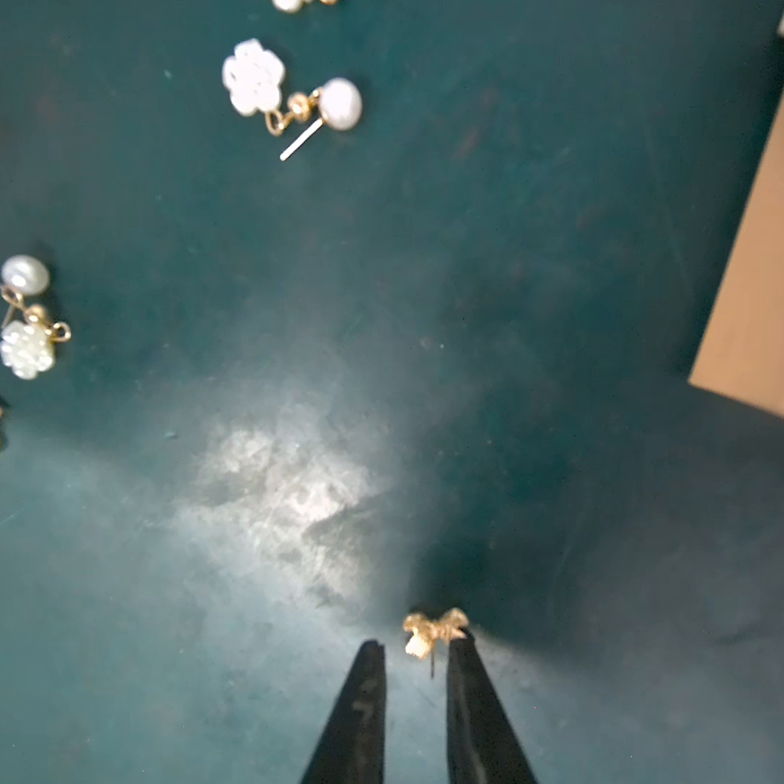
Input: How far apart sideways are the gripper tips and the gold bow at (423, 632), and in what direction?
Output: 0.5 centimeters to the right
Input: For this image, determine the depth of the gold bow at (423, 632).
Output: 11.2 centimeters
